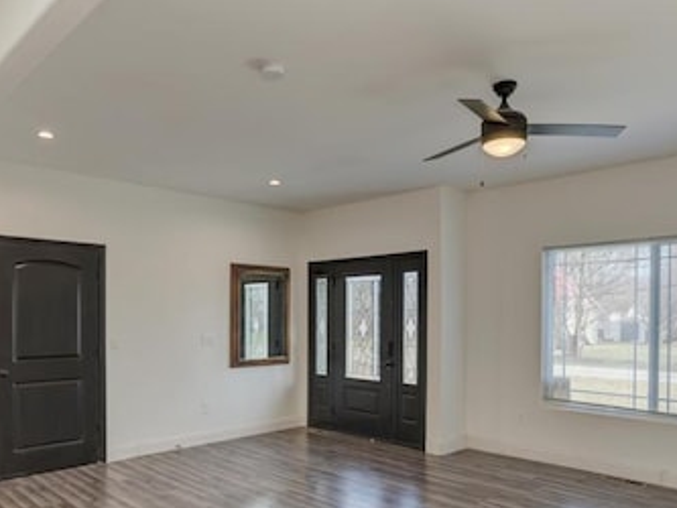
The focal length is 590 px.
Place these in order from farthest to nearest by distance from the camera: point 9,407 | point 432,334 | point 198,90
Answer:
1. point 432,334
2. point 9,407
3. point 198,90

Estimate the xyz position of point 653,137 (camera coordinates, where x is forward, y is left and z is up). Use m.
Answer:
(4.73, -2.36, 0.85)

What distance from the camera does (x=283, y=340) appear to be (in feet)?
24.5

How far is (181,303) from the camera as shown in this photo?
20.8 feet

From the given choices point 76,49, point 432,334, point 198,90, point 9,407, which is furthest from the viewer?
point 432,334

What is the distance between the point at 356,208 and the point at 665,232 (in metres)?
3.23

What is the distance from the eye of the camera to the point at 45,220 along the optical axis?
17.6ft

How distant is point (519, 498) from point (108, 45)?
4.24 m

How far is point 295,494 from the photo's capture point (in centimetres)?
458

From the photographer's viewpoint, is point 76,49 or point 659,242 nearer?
point 76,49

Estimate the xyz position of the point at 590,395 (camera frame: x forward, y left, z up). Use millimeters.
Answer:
(5675, -2412, -1381)

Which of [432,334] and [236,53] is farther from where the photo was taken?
[432,334]

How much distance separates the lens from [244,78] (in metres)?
3.48

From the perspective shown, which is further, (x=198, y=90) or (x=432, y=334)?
(x=432, y=334)

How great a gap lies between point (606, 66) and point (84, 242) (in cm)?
456

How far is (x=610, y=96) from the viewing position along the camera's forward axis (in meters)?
3.85

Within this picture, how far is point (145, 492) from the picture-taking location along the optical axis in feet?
14.8

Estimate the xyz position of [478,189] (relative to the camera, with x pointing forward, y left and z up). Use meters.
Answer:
(6.56, -1.49, 0.65)

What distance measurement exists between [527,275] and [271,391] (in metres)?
3.32

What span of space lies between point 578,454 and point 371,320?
2630 millimetres

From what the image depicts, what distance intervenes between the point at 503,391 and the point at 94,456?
13.8 feet

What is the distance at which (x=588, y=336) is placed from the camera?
576 centimetres

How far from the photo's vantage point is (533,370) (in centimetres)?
595
